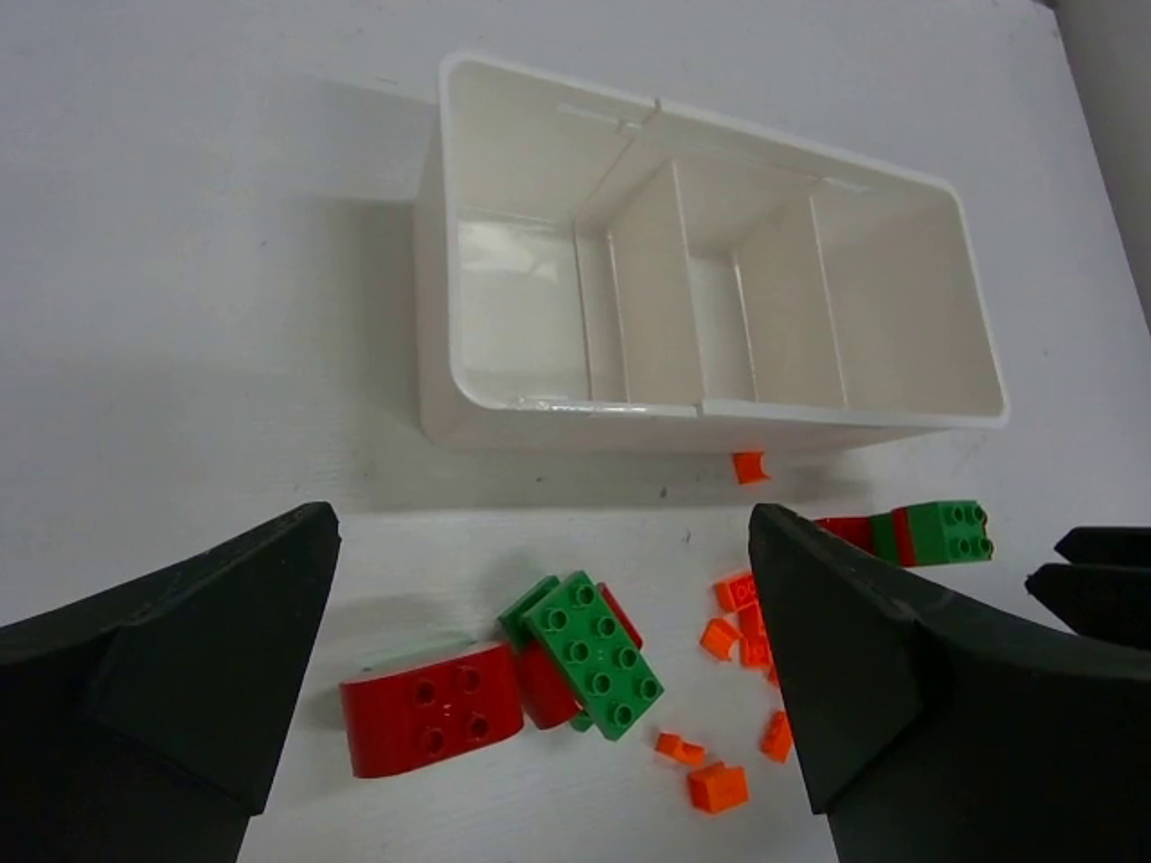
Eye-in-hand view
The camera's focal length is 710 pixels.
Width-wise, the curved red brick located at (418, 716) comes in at 30 millimetres.
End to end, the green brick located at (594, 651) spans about 62 millimetres.
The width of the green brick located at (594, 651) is 31 millimetres.
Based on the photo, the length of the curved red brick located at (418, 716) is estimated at 61 millimetres.
